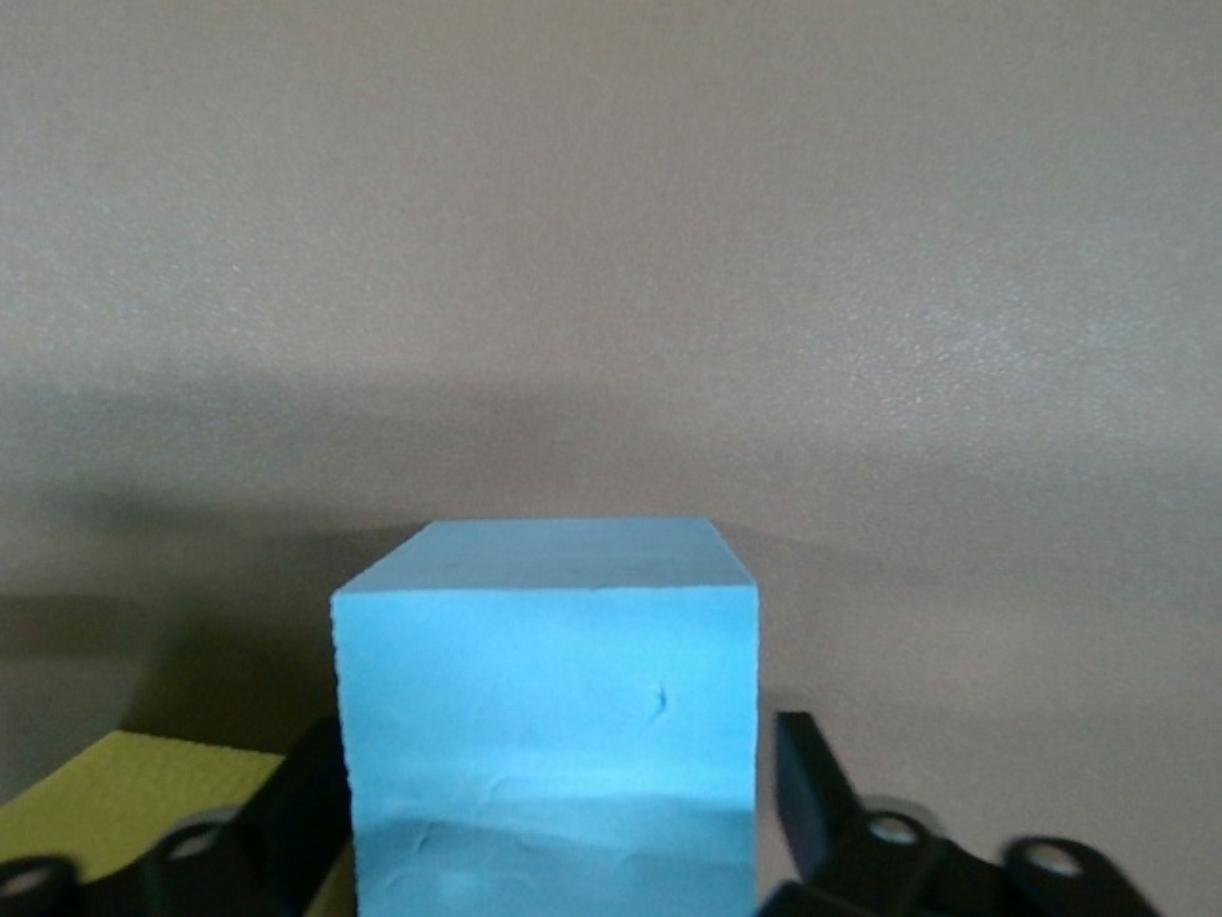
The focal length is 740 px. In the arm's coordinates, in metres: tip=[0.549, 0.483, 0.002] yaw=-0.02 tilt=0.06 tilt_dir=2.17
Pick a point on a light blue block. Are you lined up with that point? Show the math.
Light blue block: pixel (550, 717)
Where the gripper would land: (567, 730)
Gap right in the image ≈ 0.003 m
Gap up in the image ≈ 0.028 m
Image right, in the arm's axes = (cos(yaw), sin(yaw)) = (cos(-0.02), sin(-0.02)) = (1.000, -0.020)
Image up, in the arm's axes = (-sin(yaw), cos(yaw)) = (0.020, 1.000)
Move = gap right × image right + gap up × image up = 0.003 × (1.000, -0.020) + 0.028 × (0.020, 1.000) = (0.004, 0.028) m
Goal = tip + move = (0.549, 0.483) + (0.004, 0.028) = (0.553, 0.511) m
Length of the move = √(0.004² + 0.028²) = 0.028 m
Lined up (within 0.02 m)? 0.028 ≥ 0.02, so no
